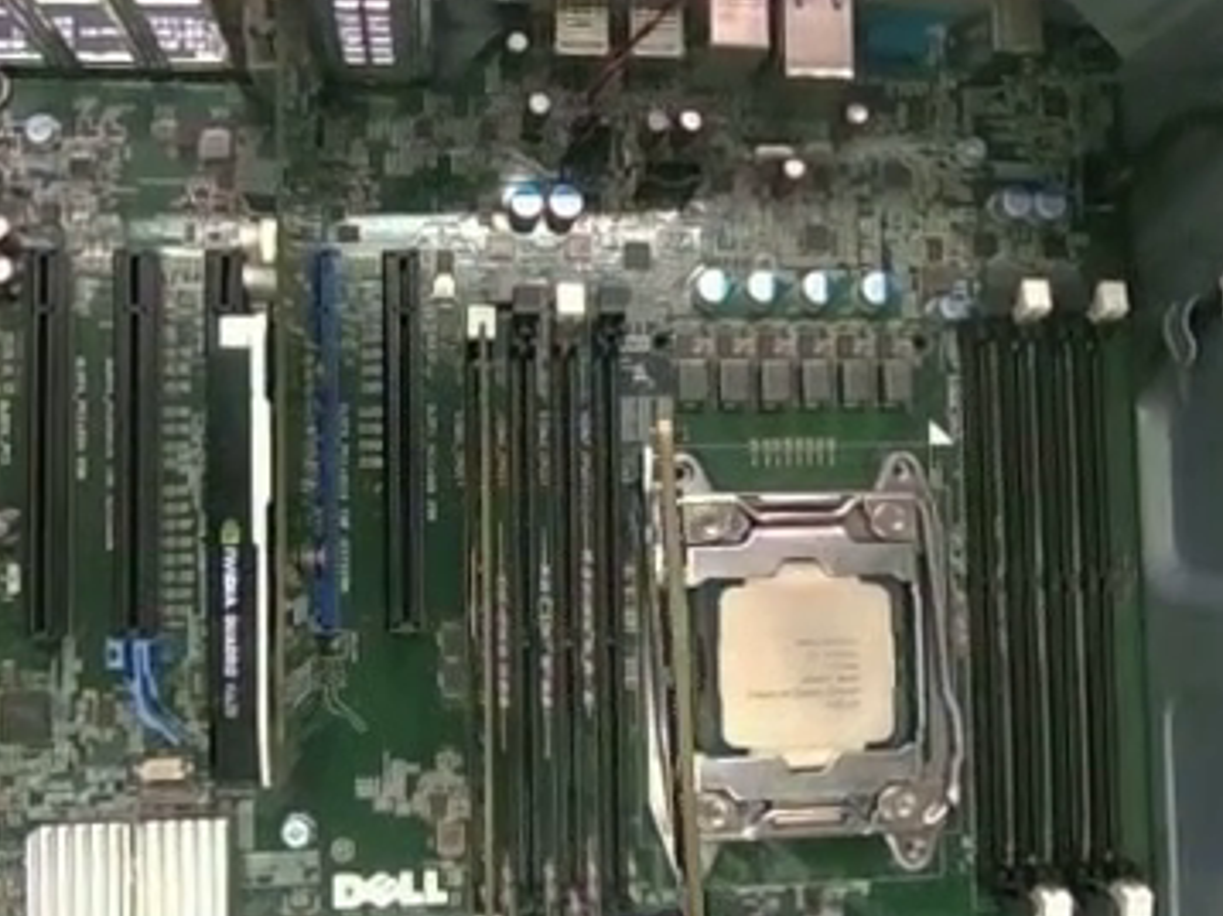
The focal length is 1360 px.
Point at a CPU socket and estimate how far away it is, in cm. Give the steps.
Pixel: (821, 722)
Endpoints: (811, 493), (831, 834)
Size in the image = sqrt((831 - 811)**2 + (834 - 493)**2) = 342 px
Actual size ~ 8.3 cm
Depth = focal length * actual size / size in the image = 1360 * 8.3 / 342 = 33.0 cm
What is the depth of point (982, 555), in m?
0.339
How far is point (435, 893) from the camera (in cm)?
31.8
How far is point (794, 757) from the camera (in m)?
0.325
